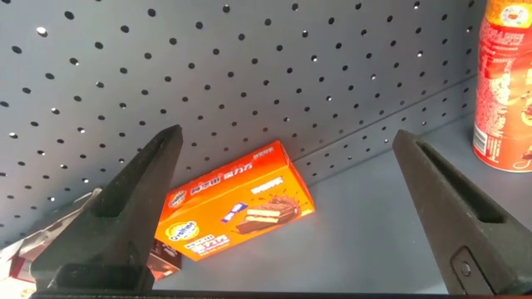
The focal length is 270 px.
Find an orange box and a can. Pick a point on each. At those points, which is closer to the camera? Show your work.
Orange box: at (248, 198), depth: about 28.8 cm
Can: at (503, 113), depth: about 23.2 cm
Depths: 23.2 < 28.8
Closer to the camera: can
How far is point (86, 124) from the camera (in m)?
0.244
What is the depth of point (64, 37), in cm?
19.5
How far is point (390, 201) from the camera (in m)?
0.304
